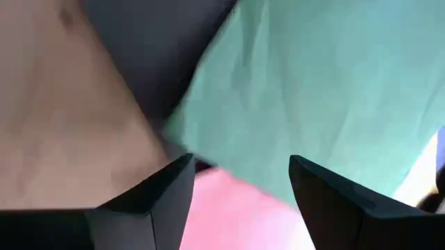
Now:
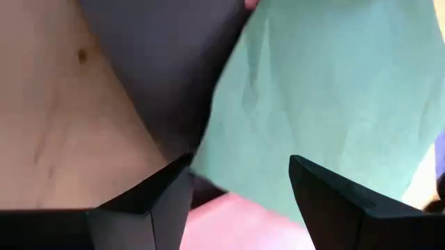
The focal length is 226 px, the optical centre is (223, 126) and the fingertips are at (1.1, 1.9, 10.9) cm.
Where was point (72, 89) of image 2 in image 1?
[56, 57]
